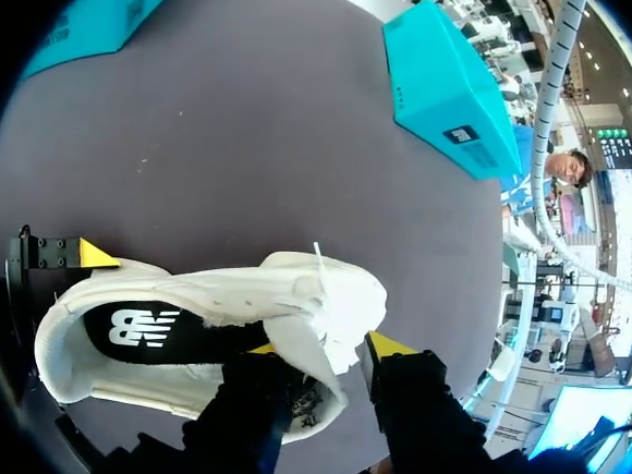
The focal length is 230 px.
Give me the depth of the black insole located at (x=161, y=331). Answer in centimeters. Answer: About 13.1 centimeters.
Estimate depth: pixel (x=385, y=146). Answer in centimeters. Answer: About 30.2 centimeters.
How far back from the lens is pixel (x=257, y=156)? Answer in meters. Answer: About 0.209 meters.
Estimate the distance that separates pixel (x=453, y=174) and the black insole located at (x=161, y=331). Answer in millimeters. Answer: About 539 millimeters.
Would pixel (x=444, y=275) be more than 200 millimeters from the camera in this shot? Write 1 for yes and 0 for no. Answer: 1
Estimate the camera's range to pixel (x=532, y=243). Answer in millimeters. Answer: About 2489 millimeters.
